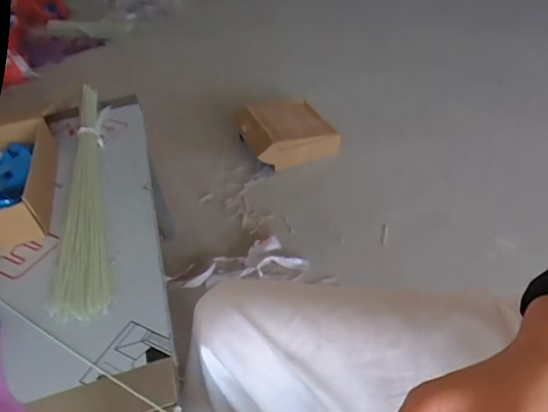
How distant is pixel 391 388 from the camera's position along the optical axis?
16.11 inches

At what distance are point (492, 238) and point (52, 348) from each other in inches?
50.32

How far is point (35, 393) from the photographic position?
0.480 metres

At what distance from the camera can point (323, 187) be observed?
5.650 ft

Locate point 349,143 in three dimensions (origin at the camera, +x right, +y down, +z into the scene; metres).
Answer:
(0.299, -0.247, 1.641)

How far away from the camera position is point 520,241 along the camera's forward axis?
4.393 feet

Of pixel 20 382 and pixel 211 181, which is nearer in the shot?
pixel 20 382

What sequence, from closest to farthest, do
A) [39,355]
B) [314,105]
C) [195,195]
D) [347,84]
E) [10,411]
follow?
[10,411], [39,355], [347,84], [195,195], [314,105]

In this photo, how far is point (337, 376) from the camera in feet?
1.389

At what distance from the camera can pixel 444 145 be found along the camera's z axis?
1.447 meters

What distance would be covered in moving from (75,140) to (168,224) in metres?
0.539

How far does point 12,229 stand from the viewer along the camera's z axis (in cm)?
65.7

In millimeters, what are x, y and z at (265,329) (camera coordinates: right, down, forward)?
(-9, 134, 455)

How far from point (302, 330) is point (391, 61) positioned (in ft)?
2.442

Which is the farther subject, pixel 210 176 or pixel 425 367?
pixel 210 176

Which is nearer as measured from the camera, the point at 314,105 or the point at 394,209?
the point at 394,209

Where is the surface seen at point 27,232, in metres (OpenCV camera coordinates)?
(-0.395, 0.042, 0.665)

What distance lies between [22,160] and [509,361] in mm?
857

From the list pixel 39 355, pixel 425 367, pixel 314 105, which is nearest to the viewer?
pixel 425 367

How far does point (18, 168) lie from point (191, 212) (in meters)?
0.680

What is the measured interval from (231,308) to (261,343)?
0.170 feet

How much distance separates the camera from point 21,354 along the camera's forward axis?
0.519 meters

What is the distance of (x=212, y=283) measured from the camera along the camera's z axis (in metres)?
1.214
